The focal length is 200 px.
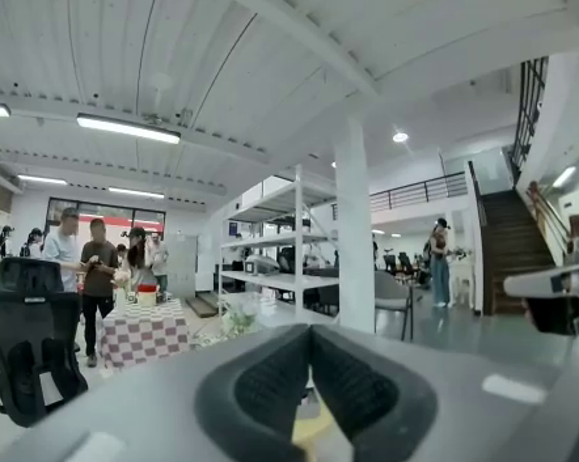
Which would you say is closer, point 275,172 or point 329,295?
point 329,295

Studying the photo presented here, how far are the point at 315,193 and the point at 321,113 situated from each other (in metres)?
1.062

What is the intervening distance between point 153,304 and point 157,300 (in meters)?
0.149

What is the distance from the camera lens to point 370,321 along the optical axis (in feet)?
5.205

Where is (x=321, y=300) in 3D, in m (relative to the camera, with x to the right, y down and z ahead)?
(0.349, 0.773, 2.106)

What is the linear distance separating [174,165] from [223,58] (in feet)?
8.339

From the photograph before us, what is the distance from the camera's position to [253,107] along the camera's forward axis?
2.032 meters

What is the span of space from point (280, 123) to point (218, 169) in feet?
5.930

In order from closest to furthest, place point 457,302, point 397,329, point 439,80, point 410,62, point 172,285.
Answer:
point 439,80 < point 410,62 < point 397,329 < point 457,302 < point 172,285

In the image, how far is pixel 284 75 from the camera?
157.8 centimetres

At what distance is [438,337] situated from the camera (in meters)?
1.734

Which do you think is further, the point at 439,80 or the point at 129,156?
the point at 129,156

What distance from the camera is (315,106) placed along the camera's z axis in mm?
2002

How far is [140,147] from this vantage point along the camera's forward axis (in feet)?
8.621

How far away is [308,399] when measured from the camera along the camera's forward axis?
1.744ft

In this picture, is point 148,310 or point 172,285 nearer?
point 148,310

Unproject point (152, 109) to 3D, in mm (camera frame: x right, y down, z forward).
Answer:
(-1637, -1418, 1874)

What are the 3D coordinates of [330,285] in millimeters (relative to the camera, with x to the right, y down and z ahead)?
(445, 603, 2082)

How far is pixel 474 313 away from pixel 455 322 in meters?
0.484

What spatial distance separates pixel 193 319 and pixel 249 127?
11.536 feet

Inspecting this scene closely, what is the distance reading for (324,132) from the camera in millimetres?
2049

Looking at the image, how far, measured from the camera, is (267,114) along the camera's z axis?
215.6 cm

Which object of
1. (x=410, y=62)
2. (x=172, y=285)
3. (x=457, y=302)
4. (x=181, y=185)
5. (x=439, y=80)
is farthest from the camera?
(x=172, y=285)
